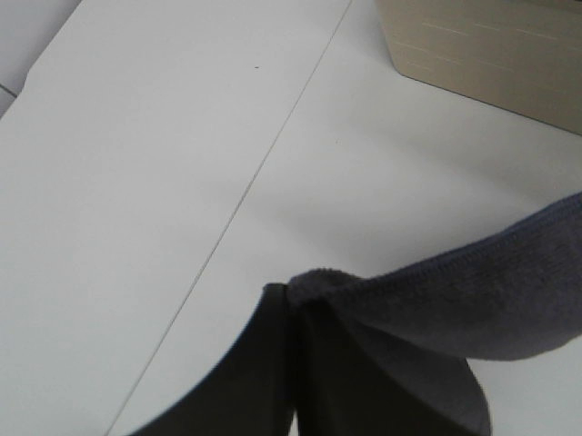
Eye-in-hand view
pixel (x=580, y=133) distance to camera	0.502 metres
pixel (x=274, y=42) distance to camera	0.710 metres
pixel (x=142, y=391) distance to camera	0.536 metres
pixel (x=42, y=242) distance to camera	0.692 metres
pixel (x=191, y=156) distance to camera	0.667 metres
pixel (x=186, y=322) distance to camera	0.556 metres
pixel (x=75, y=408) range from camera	0.556 metres
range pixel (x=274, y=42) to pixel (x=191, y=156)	0.225 metres
